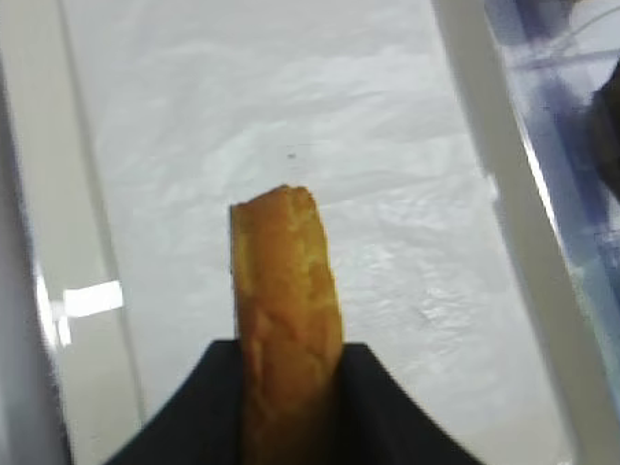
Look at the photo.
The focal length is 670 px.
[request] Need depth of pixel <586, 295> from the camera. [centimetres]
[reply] The depth is 38.6 cm.
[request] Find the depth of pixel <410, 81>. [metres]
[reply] Maybe 0.376 m.
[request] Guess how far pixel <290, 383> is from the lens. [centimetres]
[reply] I'd estimate 11.0 cm.
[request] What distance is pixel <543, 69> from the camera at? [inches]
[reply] 16.3 in from the camera.
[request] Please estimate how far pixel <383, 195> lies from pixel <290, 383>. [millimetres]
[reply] Around 251 mm, point to point.
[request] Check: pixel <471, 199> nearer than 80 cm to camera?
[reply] Yes.
